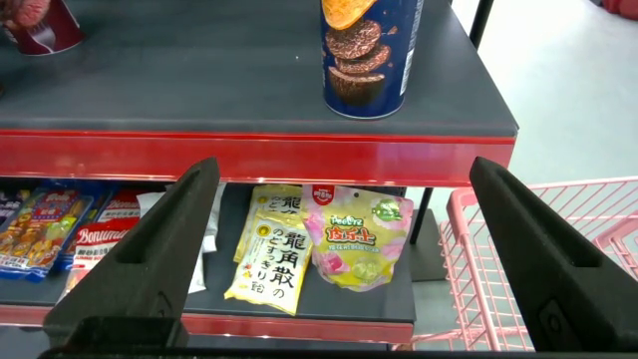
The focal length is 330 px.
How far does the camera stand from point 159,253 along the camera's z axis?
3.13 inches

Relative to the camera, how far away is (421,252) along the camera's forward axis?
1162mm

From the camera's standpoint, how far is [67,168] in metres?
0.27

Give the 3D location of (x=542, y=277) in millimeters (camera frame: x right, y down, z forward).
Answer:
(58, 26, 83)

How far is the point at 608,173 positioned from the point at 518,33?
3.824 feet

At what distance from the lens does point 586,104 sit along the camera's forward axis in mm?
1712

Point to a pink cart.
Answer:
(481,282)

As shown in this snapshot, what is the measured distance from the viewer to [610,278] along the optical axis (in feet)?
0.24

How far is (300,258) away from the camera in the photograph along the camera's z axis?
0.63 m

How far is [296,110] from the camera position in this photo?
0.873 feet

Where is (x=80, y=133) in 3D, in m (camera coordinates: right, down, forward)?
(-0.190, -0.036, 0.259)

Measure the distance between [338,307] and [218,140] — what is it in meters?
0.45

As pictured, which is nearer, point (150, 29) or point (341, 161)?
point (341, 161)

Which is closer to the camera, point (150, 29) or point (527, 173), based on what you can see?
point (150, 29)

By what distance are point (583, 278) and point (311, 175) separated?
20.6 centimetres

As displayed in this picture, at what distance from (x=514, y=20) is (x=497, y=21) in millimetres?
118

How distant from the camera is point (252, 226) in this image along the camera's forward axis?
26.19 inches

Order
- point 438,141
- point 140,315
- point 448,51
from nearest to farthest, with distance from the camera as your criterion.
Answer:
point 140,315 → point 438,141 → point 448,51
